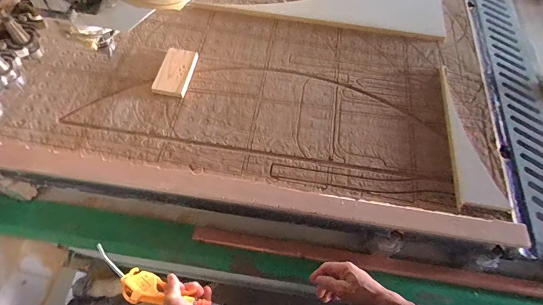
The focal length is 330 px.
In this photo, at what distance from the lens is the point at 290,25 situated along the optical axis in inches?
39.52

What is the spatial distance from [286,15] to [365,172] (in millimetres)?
574

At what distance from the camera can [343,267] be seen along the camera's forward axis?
600mm

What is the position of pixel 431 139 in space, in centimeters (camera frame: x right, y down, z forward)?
(40.6, -3.3, 83.2)

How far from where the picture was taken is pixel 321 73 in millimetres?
936

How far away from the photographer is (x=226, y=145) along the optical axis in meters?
0.796

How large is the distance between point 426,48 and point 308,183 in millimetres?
590

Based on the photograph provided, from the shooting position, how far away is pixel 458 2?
1.115 meters

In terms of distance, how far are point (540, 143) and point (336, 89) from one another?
0.555m

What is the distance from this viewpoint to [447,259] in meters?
0.771

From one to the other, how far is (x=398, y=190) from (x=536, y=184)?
0.364m

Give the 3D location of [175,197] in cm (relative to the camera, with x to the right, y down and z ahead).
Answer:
(-21.2, 10.0, 72.5)

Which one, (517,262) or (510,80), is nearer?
(517,262)

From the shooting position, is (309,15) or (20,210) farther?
(309,15)

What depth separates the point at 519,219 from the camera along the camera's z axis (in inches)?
29.00

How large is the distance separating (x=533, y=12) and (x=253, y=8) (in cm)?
100.0

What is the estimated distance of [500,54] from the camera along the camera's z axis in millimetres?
1006

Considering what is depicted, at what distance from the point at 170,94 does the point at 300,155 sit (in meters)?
0.372

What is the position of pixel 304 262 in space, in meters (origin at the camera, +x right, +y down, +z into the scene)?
(0.079, 0.263, 0.784)

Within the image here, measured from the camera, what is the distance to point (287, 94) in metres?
0.883

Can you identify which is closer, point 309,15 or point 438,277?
point 438,277

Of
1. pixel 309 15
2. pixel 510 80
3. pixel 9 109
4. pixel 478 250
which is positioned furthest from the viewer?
pixel 309 15

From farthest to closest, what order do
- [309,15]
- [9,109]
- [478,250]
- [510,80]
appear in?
[309,15], [510,80], [9,109], [478,250]
